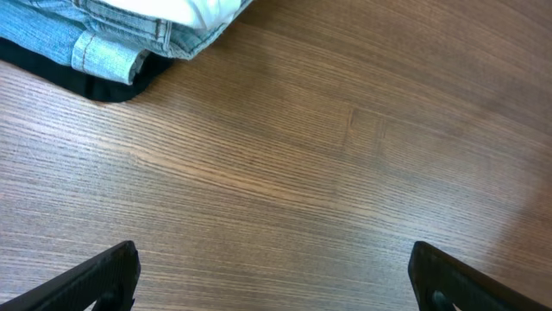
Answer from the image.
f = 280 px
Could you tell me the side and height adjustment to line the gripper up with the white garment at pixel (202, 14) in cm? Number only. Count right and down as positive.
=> (-3.2, -7.4)
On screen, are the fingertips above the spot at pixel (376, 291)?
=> yes
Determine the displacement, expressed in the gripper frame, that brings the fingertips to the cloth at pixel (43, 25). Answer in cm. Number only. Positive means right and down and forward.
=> (-13.4, -6.9, 10.6)
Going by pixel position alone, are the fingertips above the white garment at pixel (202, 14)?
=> no
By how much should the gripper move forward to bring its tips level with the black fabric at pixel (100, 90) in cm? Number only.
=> 11.8
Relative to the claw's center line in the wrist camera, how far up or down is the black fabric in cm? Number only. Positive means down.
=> -2.9
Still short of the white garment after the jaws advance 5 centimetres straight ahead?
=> yes
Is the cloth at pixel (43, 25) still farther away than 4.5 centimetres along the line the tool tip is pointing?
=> yes
